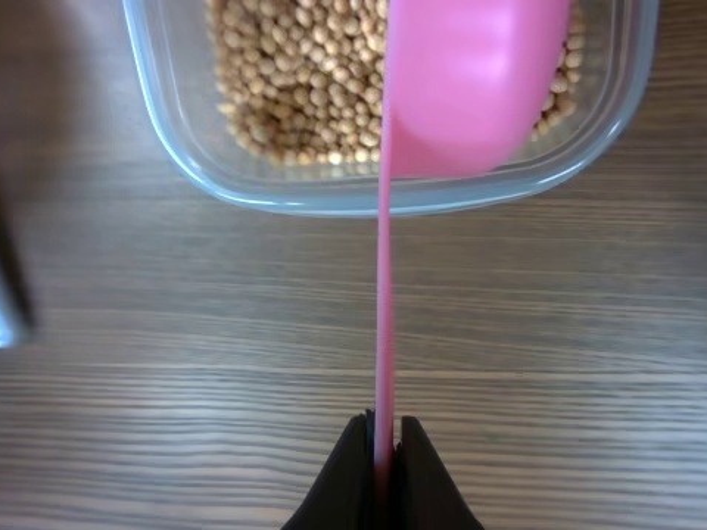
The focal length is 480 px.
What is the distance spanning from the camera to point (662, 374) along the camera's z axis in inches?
8.89

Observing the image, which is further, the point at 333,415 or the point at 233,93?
the point at 333,415

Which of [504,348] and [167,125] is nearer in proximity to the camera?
[167,125]

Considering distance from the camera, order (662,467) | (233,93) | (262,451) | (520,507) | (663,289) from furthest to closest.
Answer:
(262,451)
(520,507)
(662,467)
(663,289)
(233,93)

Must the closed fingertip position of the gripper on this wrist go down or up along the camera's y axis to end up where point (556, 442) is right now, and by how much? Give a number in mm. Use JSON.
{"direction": "down", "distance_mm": 61}

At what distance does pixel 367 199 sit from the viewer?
0.162 metres

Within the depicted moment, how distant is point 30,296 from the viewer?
0.976ft

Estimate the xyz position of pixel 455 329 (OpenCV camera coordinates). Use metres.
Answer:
(0.053, 0.033, 0.243)

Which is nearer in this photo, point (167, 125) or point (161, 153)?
point (167, 125)

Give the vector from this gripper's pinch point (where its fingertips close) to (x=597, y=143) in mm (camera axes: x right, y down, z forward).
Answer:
(67, -71, 44)

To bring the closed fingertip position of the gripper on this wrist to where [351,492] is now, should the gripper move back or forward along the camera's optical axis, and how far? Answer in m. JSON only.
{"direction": "back", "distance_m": 0.031}

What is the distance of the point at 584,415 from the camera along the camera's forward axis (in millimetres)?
241

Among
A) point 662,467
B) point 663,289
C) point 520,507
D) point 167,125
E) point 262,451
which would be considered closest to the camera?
point 167,125

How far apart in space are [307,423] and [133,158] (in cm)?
17.4

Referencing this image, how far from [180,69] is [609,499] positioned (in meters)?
0.294

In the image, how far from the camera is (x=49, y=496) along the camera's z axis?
348 millimetres

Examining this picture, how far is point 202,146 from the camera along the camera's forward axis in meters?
0.171

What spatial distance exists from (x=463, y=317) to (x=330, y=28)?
0.478 feet

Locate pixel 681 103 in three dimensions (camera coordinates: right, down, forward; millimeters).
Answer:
(138, -68, 190)

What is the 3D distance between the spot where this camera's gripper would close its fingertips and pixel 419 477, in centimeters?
2.8

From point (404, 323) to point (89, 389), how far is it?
20.7 centimetres

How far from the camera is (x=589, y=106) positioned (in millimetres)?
144

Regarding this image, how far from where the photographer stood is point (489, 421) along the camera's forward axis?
0.834ft

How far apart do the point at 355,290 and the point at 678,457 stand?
0.190 meters

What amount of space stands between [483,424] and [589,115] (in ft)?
0.574

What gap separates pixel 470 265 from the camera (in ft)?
0.759

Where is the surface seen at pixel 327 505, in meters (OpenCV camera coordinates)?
(-0.003, 0.030, 0.060)
